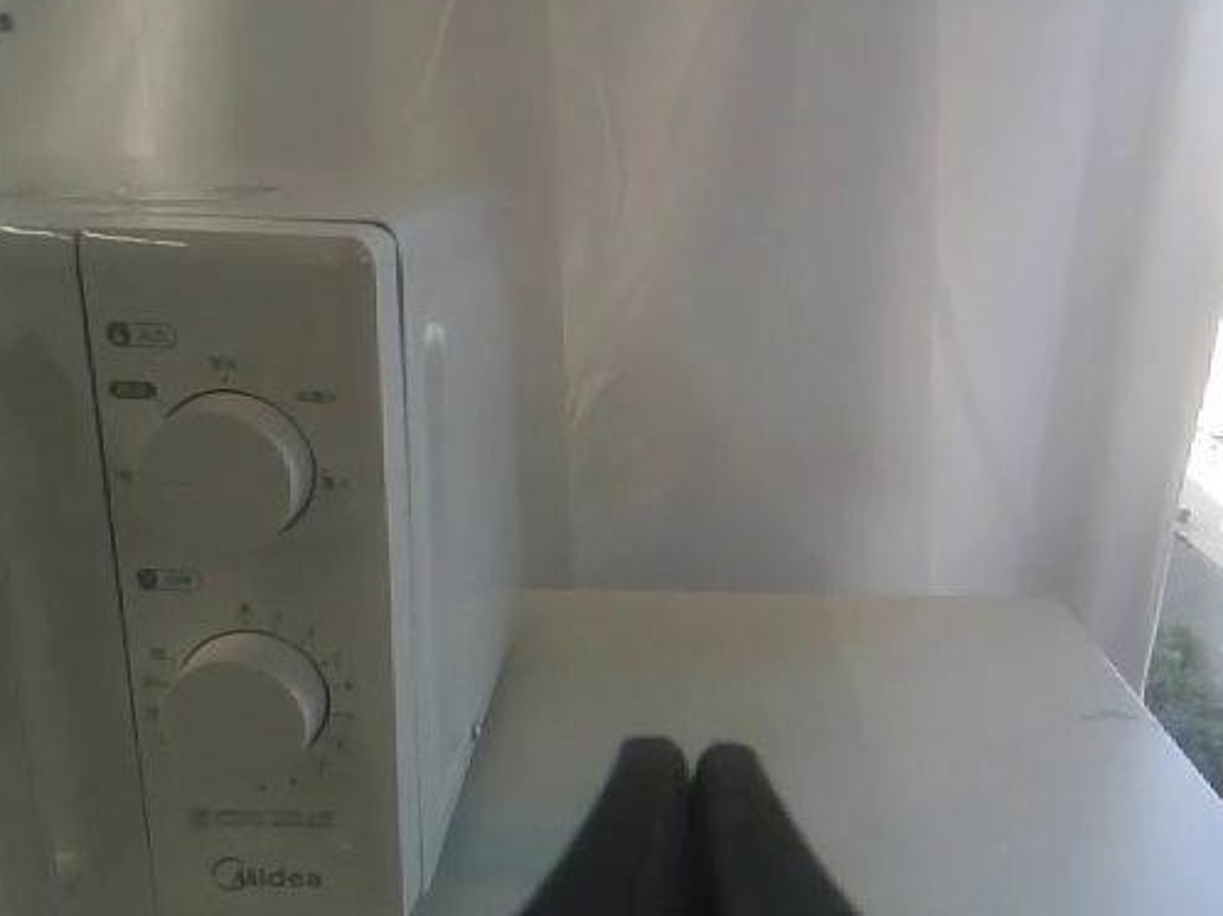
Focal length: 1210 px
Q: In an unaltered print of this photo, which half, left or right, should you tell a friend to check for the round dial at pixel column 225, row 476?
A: Left.
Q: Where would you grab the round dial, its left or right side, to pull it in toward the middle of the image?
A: Right.
